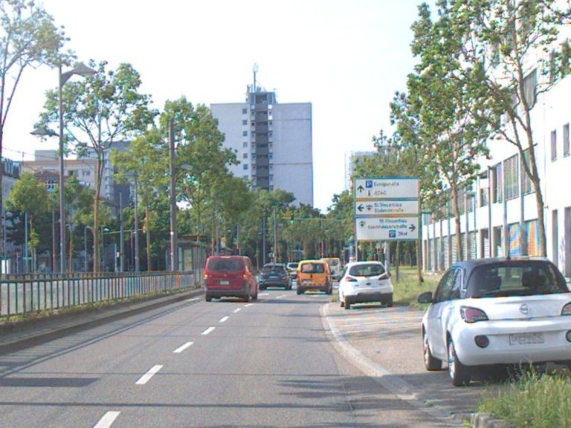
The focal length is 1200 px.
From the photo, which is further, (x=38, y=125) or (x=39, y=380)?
(x=38, y=125)

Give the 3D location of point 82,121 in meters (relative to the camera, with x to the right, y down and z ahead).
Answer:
(-6.38, -2.76, 37.65)

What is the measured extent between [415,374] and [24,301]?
41.2 feet

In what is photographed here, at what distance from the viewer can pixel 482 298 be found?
47.4 feet

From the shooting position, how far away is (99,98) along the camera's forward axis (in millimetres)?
37752

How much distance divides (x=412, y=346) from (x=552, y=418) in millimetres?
11123

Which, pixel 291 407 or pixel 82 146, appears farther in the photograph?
pixel 82 146

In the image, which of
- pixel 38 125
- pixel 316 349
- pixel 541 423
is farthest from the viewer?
pixel 38 125

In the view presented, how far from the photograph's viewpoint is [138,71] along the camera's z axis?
1527 inches

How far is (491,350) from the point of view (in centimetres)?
1424

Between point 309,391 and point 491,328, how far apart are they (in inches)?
89.4

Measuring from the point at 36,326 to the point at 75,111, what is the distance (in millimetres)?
13279

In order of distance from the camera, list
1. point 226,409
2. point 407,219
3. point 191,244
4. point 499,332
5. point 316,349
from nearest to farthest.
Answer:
point 226,409 → point 499,332 → point 316,349 → point 407,219 → point 191,244

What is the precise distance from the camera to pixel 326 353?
20.2 m

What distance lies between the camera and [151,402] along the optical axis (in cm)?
1327

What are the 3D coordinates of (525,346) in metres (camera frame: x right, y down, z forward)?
(2.83, 1.49, 14.22)

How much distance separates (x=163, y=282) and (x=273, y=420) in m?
40.1

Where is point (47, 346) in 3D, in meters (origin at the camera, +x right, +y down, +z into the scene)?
(-4.30, 2.29, 21.55)

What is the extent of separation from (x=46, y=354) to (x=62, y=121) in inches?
505

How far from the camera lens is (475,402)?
12.7 meters

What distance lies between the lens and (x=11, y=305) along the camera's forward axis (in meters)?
24.8

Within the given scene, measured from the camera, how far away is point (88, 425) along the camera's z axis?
442 inches

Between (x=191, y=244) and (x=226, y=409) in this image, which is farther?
(x=191, y=244)
